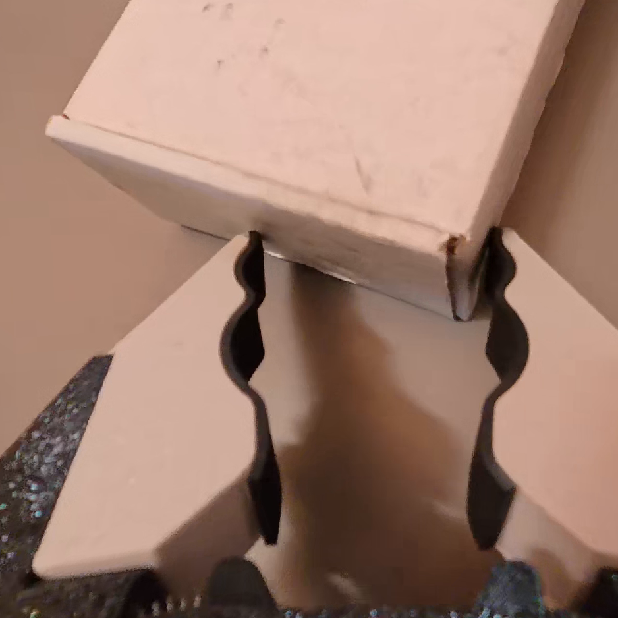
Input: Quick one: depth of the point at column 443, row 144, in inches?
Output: 4.3 inches.
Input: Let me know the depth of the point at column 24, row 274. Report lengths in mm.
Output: 205 millimeters.
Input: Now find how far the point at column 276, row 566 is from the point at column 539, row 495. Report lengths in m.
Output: 0.100 meters.
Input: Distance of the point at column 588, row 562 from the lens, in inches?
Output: 2.3 inches.
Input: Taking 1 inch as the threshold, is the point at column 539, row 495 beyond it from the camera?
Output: Yes.
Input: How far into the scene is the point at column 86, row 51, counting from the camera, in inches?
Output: 9.0 inches.
